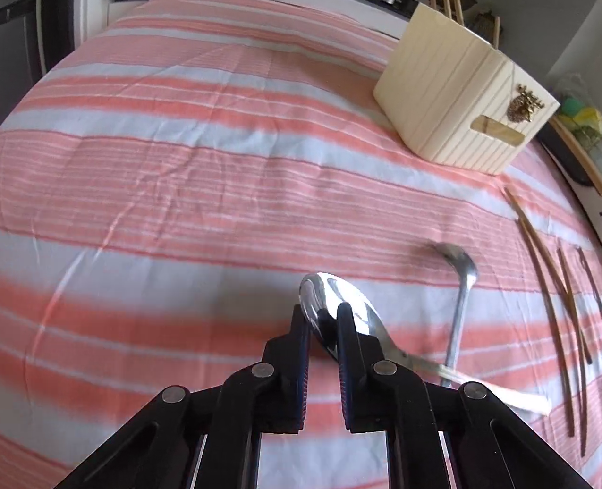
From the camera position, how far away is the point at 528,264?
0.21 meters

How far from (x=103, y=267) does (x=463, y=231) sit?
0.24 meters

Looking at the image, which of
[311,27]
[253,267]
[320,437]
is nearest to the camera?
[320,437]

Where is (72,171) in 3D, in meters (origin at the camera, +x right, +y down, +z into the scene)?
(-0.143, -0.044, 0.136)

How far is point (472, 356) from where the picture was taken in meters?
0.15

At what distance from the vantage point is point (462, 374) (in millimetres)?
140

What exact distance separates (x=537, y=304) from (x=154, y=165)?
317mm

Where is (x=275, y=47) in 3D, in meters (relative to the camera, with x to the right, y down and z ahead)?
(-0.034, -0.232, 0.288)

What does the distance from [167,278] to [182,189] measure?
0.05 m

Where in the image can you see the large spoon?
(347,302)

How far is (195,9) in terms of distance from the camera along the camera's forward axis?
1.065 ft

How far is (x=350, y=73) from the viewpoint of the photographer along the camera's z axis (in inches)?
11.82

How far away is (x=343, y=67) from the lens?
0.31m

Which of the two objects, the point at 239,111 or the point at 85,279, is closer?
the point at 85,279

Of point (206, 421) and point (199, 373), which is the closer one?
point (206, 421)

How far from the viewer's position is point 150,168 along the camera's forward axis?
15.5 centimetres

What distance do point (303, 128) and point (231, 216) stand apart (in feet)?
0.33

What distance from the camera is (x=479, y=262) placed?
193 millimetres
